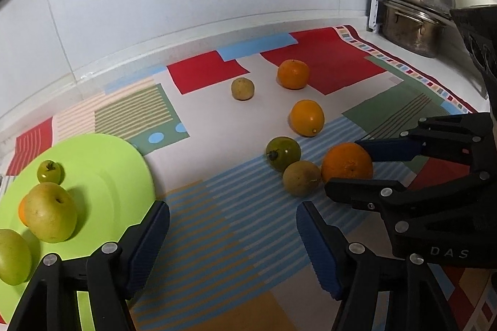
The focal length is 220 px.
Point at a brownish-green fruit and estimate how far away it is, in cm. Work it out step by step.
Pixel: (300, 178)
Edge pixels: (282, 178), (320, 178)
Apparent size = 320 − 282 = 38 px
Physical size ≈ 2.8 cm
Depth = focal length × physical size ÷ apparent size = 220 × 2.8 ÷ 38 = 16.2 cm
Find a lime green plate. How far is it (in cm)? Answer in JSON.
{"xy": [108, 180], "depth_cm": 17.7}
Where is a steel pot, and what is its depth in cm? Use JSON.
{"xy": [408, 28], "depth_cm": 37.3}
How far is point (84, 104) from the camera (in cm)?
28.9
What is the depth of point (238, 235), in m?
0.146
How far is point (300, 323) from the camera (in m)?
0.097
